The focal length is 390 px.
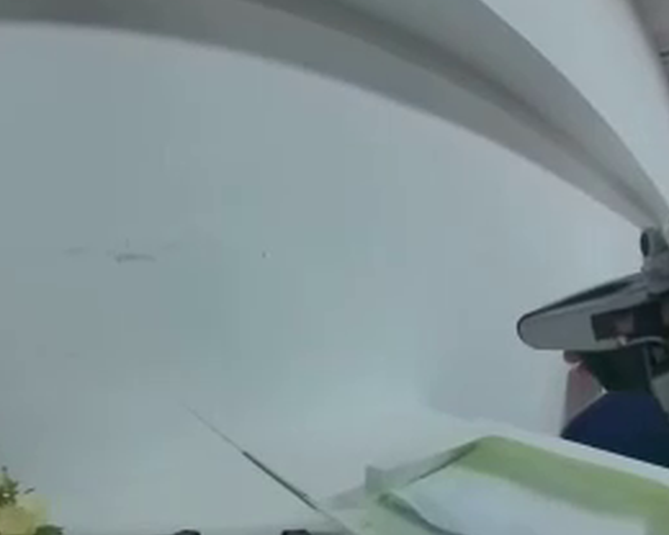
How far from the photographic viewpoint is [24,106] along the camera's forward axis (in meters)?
0.333

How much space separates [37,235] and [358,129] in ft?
1.638

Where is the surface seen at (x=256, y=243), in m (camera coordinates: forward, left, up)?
(0.514, 0.102, 0.034)

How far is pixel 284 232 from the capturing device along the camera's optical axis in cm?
54.5

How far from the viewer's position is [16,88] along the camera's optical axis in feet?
1.075

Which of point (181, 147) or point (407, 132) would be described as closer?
point (181, 147)

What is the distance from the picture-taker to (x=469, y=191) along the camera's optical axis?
2.787ft

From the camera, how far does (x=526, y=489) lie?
0.413 meters

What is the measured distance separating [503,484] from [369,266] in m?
0.372

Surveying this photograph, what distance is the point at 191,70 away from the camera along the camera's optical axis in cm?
46.5

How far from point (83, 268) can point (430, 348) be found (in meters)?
0.621

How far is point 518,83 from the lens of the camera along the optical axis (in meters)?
0.925

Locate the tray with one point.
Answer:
(559, 500)

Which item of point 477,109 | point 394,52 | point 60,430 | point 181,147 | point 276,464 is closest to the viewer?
point 60,430

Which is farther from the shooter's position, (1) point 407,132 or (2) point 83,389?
(1) point 407,132

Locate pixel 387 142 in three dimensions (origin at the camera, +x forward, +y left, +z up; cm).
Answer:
(68.9, -9.3, 21.4)

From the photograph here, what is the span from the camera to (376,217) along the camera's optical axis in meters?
0.663

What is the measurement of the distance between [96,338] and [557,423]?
57.82 inches
